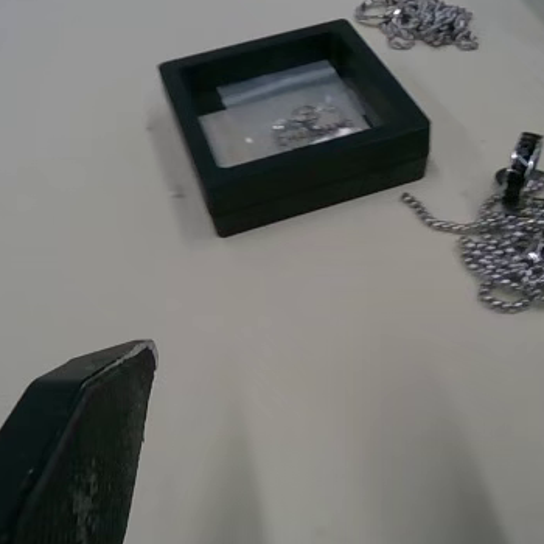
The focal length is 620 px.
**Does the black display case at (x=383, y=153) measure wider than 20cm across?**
no

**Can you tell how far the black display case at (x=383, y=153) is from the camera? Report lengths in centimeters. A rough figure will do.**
17cm

